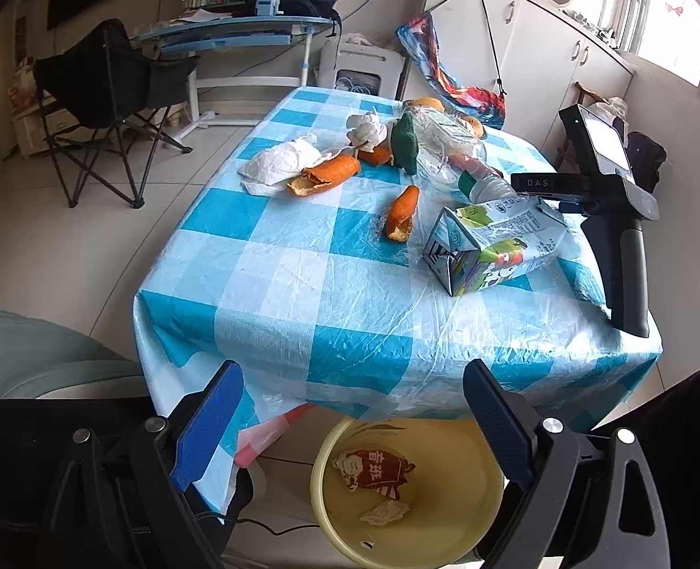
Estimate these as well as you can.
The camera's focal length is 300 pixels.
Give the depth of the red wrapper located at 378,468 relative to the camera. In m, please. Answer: 0.437
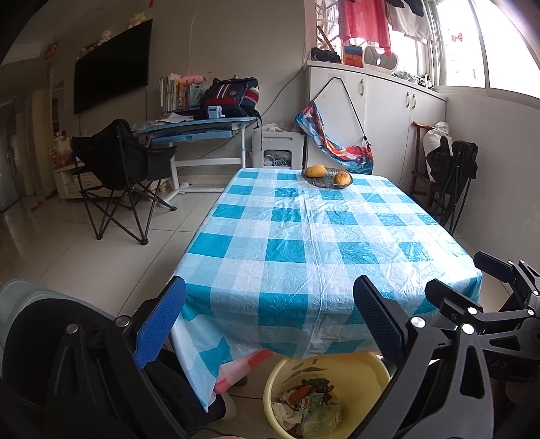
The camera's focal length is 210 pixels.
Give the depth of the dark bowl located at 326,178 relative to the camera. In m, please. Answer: 0.563
